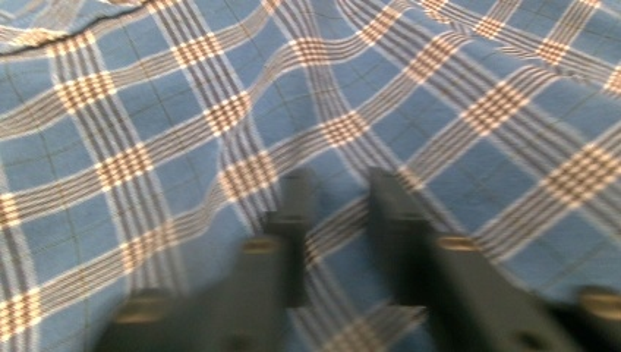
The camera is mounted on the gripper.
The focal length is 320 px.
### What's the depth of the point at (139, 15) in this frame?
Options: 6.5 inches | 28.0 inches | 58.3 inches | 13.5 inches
6.5 inches

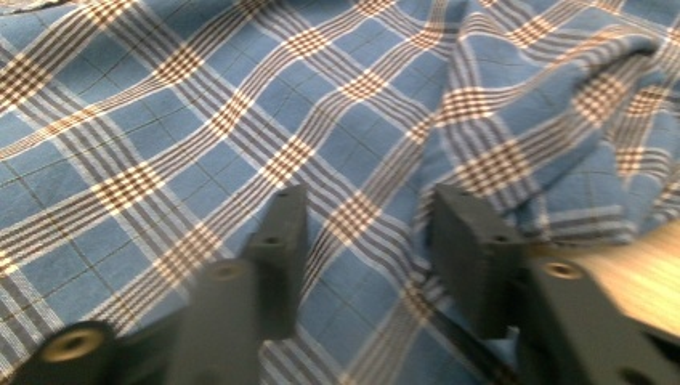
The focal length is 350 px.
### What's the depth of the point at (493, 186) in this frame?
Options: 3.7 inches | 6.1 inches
3.7 inches

